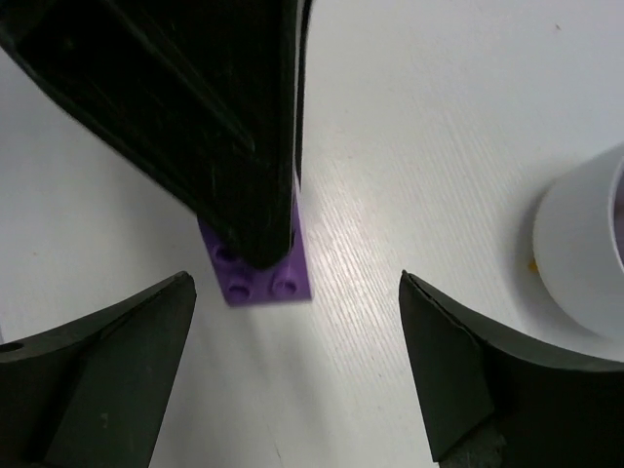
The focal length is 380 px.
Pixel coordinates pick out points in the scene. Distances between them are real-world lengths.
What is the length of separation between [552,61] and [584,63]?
0.103ft

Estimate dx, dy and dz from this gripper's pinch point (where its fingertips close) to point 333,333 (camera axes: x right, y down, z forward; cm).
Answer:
(2.3, 5.5, 14.3)

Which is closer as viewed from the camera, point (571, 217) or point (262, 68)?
point (262, 68)

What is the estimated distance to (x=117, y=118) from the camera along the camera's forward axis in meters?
0.091

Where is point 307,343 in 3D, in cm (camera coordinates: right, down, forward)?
(-0.4, 7.9, 28.9)

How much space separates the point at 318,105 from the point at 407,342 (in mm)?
240

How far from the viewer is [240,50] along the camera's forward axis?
0.284ft

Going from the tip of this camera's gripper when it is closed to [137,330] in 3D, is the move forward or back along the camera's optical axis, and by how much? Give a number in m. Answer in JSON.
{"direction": "back", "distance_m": 0.046}

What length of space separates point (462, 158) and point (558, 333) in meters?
0.163

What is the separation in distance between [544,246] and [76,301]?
1.149 ft

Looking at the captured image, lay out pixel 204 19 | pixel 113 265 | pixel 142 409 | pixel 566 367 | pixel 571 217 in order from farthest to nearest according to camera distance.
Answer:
1. pixel 113 265
2. pixel 571 217
3. pixel 142 409
4. pixel 204 19
5. pixel 566 367

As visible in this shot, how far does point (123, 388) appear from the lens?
9.6cm

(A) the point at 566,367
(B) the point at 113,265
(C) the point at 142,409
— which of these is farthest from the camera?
(B) the point at 113,265

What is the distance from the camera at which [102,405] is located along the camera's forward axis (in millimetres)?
87

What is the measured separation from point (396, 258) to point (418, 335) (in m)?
0.186

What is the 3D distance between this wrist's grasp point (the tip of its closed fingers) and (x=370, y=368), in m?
0.170

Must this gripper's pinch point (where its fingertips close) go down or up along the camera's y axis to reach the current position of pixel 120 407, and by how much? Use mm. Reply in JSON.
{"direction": "down", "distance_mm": 25}

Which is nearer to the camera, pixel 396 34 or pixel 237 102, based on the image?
pixel 237 102

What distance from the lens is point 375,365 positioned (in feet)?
0.954

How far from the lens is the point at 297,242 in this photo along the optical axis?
0.404 ft

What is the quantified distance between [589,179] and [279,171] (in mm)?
245

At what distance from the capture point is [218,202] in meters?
0.104

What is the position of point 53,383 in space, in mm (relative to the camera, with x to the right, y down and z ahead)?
(-48, 27, 70)

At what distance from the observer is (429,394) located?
0.113 metres

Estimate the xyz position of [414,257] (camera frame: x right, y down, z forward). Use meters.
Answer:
(0.083, 0.015, 0.308)

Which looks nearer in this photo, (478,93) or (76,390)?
(76,390)

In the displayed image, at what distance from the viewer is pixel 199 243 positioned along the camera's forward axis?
29.5cm
